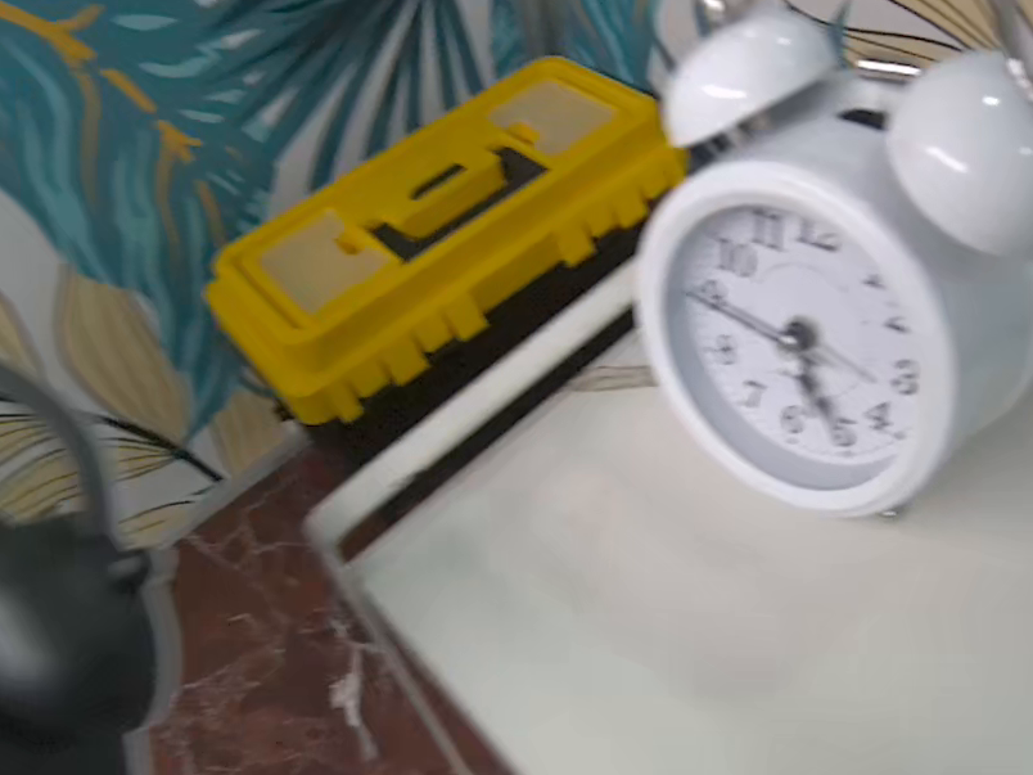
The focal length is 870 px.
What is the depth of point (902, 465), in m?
0.181
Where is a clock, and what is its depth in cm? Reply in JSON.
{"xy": [831, 207], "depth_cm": 16.0}
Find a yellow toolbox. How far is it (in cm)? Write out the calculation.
Location: (378, 276)
Opposite edges: (251, 360), (641, 93)
Size in pixels = sqrt((641 - 251)**2 + (360 - 93)**2) = 473 px
True size ~ 34.6 cm
Distance = focal length * true size / size in pixels = 870 * 34.6 / 473 = 63.6 cm
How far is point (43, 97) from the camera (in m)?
0.575
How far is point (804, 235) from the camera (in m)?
0.182
